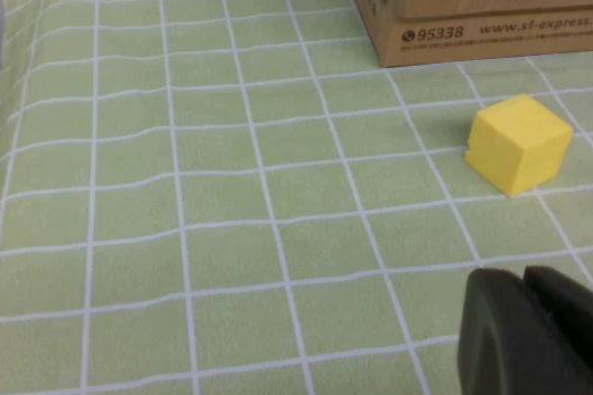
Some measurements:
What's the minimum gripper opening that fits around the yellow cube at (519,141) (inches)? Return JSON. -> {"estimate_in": 2.2}
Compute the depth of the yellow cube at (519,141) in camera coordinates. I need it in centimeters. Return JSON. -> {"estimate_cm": 36.4}
